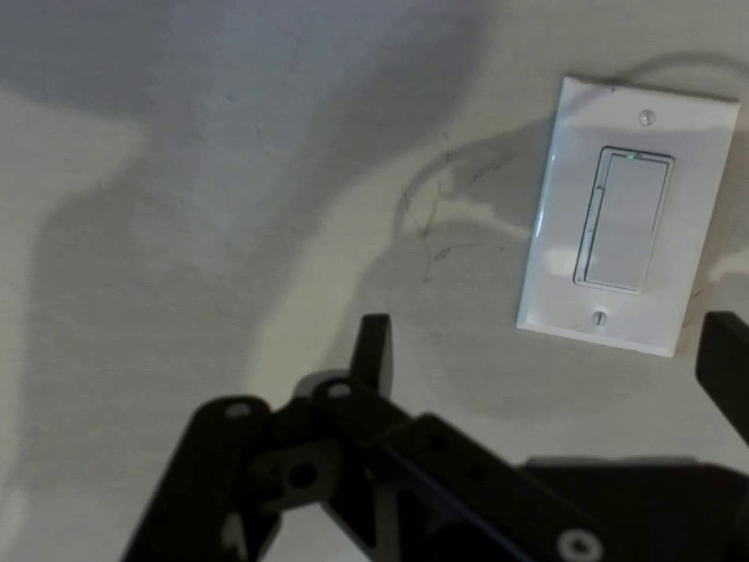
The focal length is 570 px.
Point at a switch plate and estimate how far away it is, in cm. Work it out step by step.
Position in the image: (620, 229)
Edges: (600, 343), (651, 91)
Apparent size = √((651 − 600)² + (343 − 91)²) = 257 px
Real size ≈ 12.1 cm
Depth = focal length × real size ÷ apparent size = 570 × 12.1 ÷ 257 = 26.8 cm
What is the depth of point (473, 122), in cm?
27.5
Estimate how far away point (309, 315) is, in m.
0.309
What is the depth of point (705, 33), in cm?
25.3
